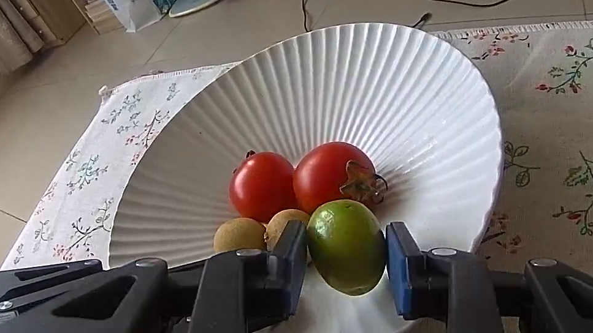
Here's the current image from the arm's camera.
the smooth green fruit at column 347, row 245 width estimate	2 centimetres
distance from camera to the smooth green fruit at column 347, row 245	12 centimetres
